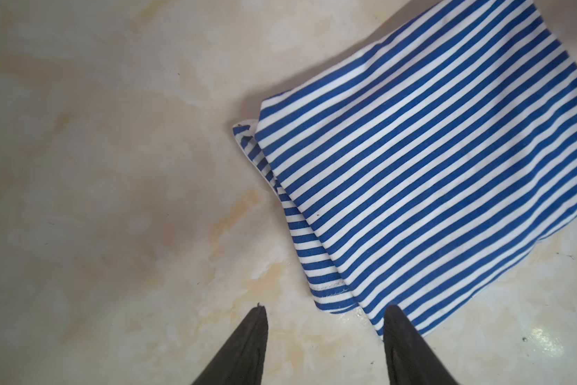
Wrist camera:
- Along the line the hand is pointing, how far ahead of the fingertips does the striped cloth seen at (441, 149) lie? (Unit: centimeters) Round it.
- Around 10 cm to go.
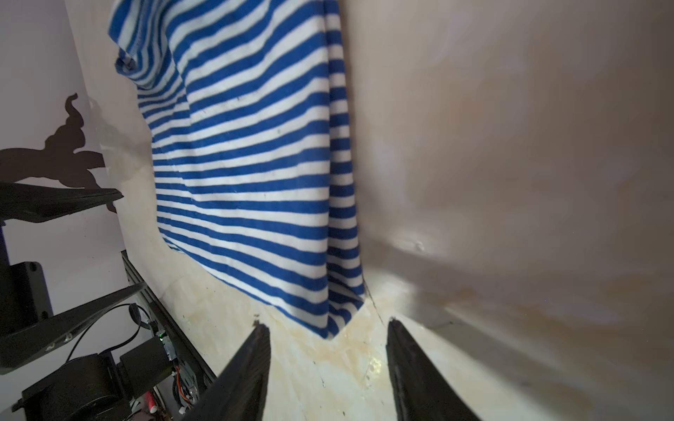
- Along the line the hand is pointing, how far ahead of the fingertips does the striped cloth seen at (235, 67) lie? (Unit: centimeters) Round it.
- Around 6 cm to go.
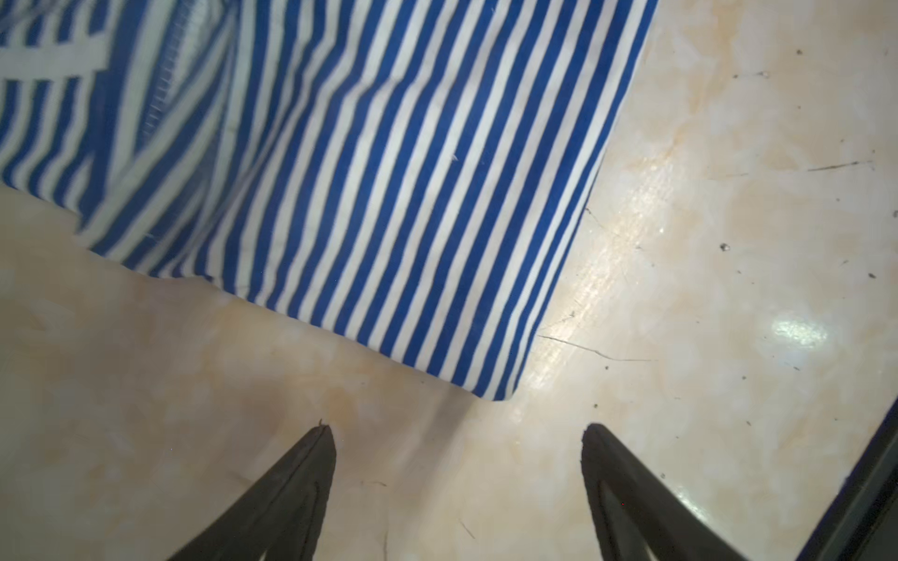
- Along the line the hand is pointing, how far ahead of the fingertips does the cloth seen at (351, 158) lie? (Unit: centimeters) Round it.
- Around 6 cm to go.
